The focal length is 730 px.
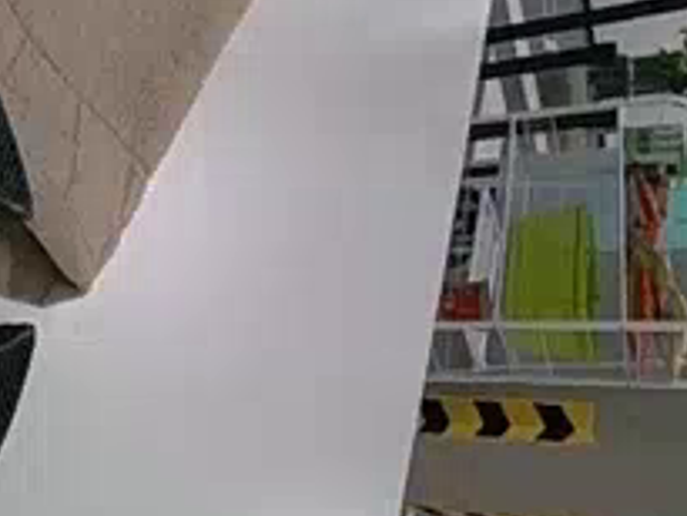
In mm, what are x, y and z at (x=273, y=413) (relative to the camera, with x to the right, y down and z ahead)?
(-41, 88, 407)

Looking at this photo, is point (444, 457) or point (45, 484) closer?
point (45, 484)

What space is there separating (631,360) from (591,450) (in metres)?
0.685

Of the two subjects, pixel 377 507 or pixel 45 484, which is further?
pixel 377 507

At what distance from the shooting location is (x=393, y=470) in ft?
1.870

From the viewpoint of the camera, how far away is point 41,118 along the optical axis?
23.1 cm

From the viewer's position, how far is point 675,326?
1540 mm

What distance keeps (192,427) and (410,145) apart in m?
0.392

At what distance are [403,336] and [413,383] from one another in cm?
4.4

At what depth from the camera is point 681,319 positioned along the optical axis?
1565 mm

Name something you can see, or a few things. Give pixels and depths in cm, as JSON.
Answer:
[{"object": "towel", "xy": [65, 21], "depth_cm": 24.2}]

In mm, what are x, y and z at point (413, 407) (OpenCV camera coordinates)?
(57, 126, 616)

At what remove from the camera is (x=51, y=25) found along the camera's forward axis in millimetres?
237

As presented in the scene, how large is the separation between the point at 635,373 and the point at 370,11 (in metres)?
1.451

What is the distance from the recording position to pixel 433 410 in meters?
2.413

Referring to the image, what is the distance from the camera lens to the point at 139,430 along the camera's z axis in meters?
0.301

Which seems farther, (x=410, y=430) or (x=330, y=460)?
(x=410, y=430)

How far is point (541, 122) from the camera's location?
83.41 inches
